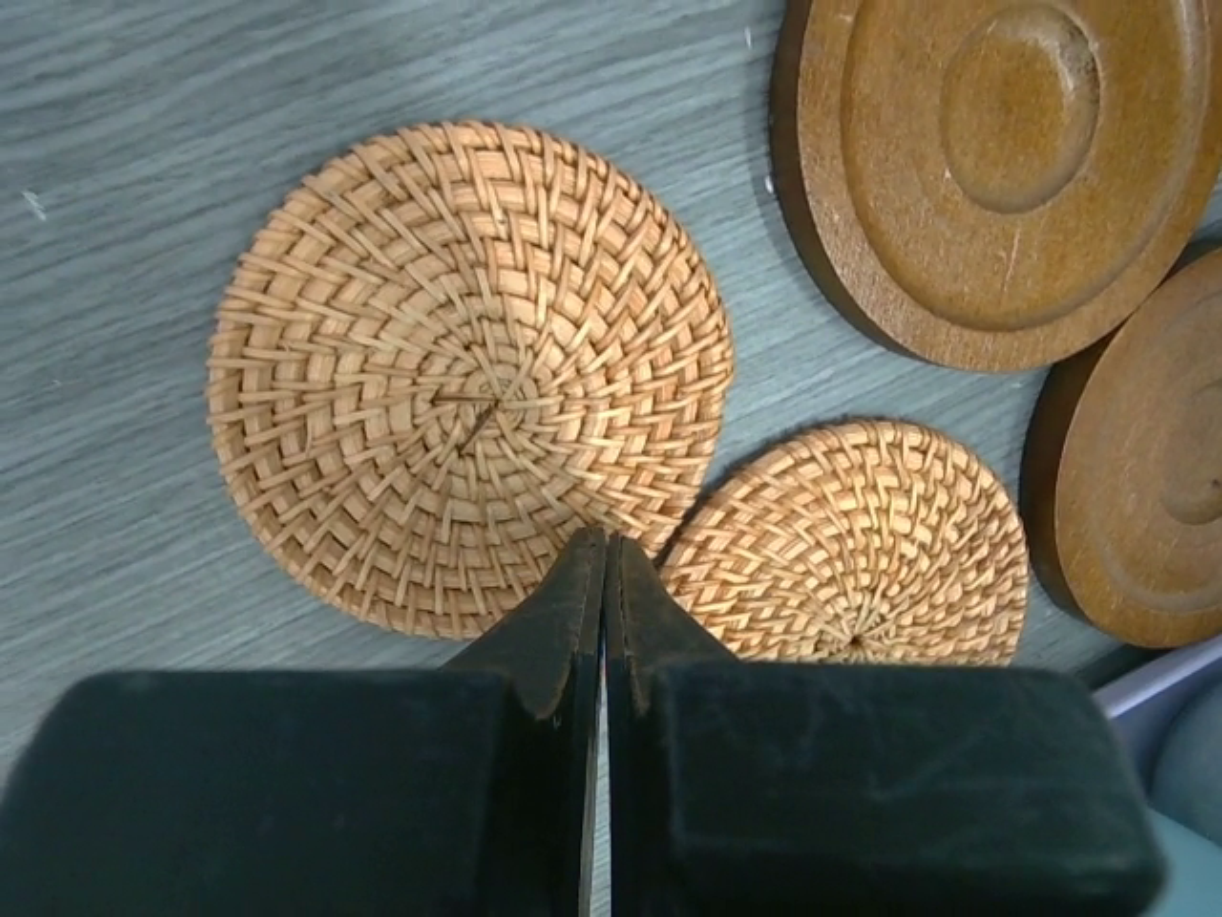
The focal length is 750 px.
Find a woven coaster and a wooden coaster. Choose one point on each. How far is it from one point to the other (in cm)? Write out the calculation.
Woven coaster: at (472, 362), depth ≈ 13.9 cm
Wooden coaster: at (995, 167), depth ≈ 15.6 cm
Difference across the image ≈ 11.5 cm
Depth difference = 15.6 - 13.9 = 1.7 cm
Total distance = sqrt(difference across the image^2 + depth difference^2) = sqrt(11.5^2 + 1.7^2) = 11.6 cm
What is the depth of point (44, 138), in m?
0.117
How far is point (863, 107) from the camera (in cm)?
14.3
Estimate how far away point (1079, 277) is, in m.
0.167
